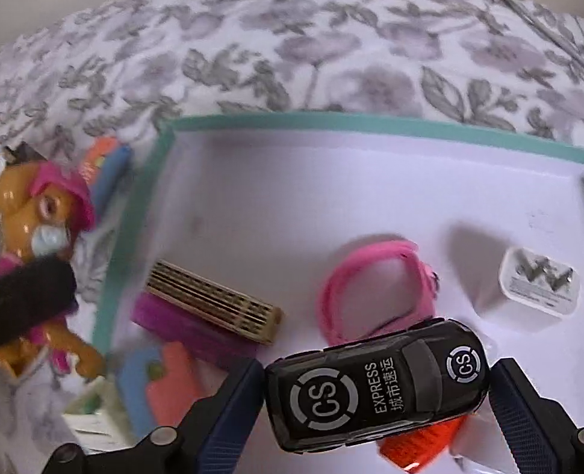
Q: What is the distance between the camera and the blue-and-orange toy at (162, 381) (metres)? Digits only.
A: 0.163
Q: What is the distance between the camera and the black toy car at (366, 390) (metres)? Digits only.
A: 0.093
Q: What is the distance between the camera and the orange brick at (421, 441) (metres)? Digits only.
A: 0.133
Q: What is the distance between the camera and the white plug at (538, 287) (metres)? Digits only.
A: 0.130
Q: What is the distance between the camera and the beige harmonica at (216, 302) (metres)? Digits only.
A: 0.185
